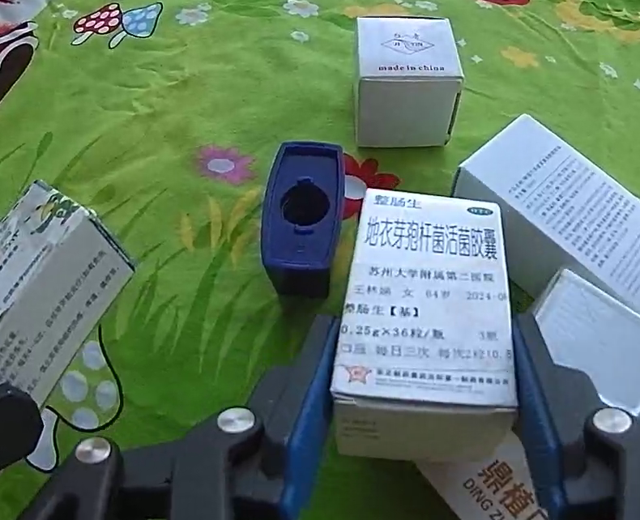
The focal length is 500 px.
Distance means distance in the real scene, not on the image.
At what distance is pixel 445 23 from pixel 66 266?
0.169 m

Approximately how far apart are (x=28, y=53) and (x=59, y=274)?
22.4 centimetres

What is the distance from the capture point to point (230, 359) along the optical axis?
17.2cm

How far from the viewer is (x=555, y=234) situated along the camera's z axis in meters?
0.145

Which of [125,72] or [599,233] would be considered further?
[125,72]

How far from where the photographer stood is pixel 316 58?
0.769 ft

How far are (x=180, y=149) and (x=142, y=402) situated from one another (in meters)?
0.108

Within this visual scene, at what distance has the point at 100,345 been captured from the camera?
0.571 ft

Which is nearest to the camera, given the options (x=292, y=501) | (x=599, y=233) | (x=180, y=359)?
(x=292, y=501)

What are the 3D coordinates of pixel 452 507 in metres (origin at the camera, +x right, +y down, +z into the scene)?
(0.035, 0.075, 0.132)

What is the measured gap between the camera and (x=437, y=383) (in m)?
0.101

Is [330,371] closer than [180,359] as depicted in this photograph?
Yes

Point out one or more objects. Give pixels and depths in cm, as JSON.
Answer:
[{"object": "dark blue holder", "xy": [301, 232], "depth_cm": 16.4}, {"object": "tilted white leaflet box", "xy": [569, 219], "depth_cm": 14.7}, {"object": "smaller white box", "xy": [601, 341], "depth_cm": 12.6}, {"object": "dental box", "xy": [512, 511], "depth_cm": 12.9}, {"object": "small white cube box", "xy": [408, 82], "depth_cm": 17.3}, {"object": "white capsule box", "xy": [427, 309], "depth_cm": 11.4}]

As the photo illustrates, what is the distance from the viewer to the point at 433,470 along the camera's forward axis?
137 mm

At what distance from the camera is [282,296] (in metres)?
0.181

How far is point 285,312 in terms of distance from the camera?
0.586ft

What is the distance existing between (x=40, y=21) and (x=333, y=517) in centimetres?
31.9

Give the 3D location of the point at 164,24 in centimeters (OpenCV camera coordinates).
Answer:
(-9.5, -12.8, 25.3)
